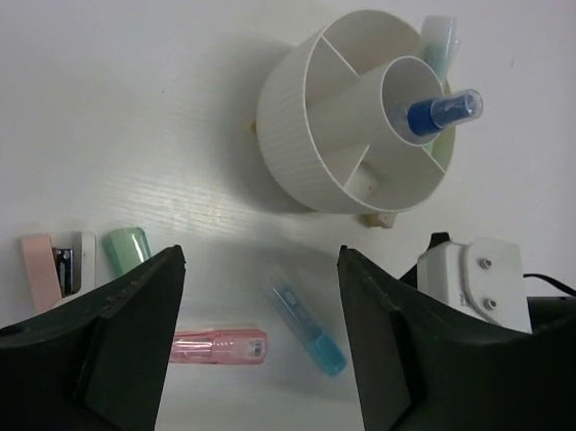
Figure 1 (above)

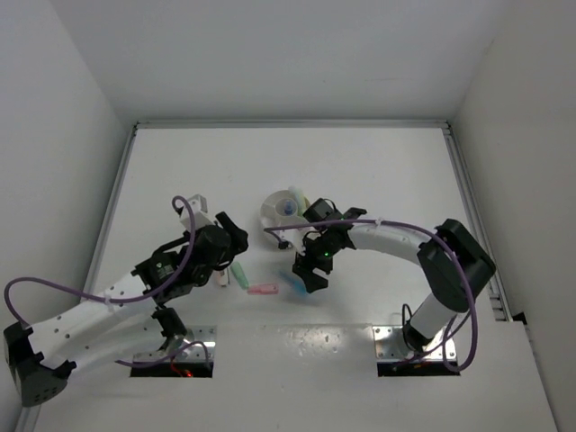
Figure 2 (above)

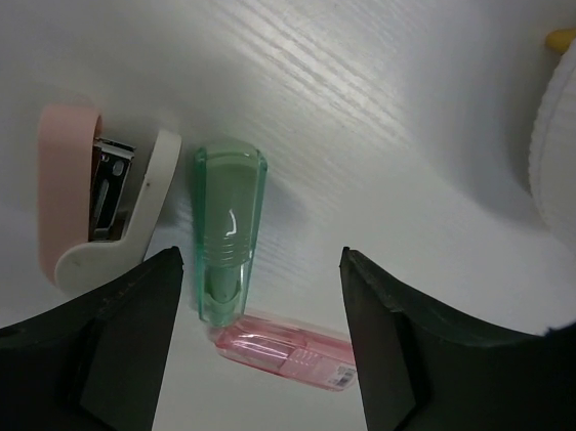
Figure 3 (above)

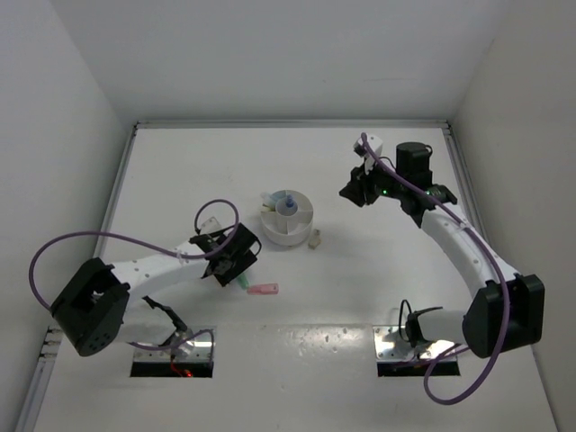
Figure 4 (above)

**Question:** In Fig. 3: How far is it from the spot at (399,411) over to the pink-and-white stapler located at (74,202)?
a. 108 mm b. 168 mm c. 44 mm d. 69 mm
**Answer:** a

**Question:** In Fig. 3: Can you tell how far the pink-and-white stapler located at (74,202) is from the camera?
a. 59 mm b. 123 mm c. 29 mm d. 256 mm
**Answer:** b

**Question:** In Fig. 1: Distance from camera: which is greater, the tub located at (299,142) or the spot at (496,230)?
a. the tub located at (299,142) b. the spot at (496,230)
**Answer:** b

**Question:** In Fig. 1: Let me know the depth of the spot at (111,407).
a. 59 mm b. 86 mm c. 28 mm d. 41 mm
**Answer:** b

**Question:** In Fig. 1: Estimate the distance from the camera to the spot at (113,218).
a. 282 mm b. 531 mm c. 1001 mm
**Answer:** a

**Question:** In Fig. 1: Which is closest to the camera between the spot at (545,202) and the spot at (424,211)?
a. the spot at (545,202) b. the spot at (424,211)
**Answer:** b

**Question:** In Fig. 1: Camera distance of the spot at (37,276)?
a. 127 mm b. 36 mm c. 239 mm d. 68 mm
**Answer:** c

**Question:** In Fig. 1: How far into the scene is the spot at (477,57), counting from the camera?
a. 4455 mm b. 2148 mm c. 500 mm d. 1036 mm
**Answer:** c

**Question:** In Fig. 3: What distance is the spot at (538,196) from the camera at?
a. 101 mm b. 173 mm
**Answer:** b

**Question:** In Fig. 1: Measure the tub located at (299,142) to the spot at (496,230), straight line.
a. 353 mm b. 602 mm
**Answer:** a

